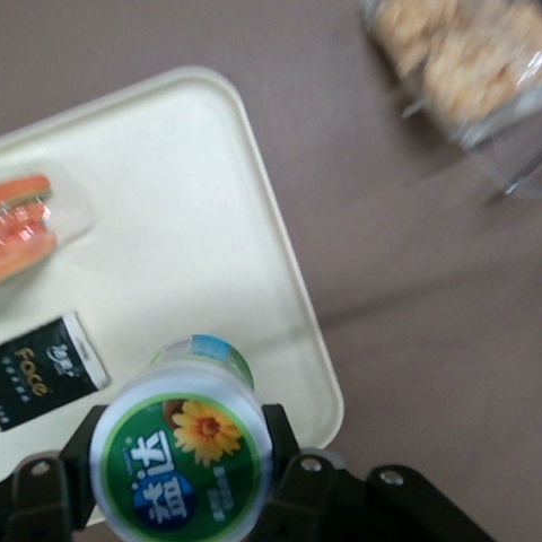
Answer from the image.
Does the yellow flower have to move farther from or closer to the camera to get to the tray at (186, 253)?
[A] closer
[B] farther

[B]

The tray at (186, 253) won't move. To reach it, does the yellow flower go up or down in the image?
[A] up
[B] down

[A]

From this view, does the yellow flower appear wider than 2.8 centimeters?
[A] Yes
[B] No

[B]

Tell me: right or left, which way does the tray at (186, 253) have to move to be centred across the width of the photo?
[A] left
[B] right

[B]

